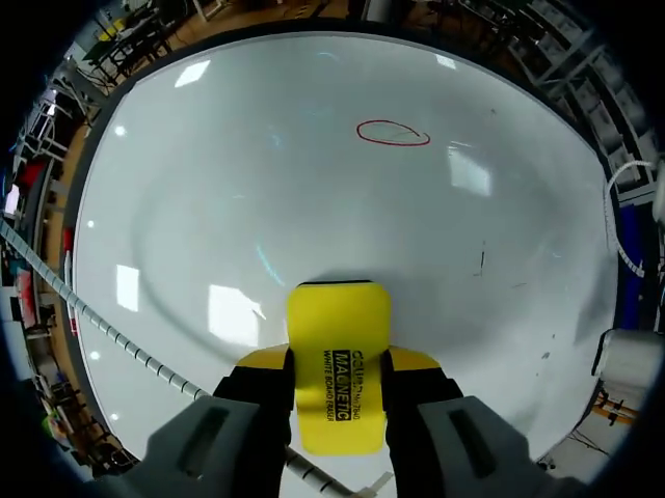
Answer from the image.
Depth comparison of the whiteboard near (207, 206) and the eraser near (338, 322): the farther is the whiteboard.
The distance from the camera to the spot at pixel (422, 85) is 140 millimetres.
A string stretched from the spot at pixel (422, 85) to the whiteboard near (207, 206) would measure 201 millimetres.
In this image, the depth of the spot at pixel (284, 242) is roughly 127 millimetres.
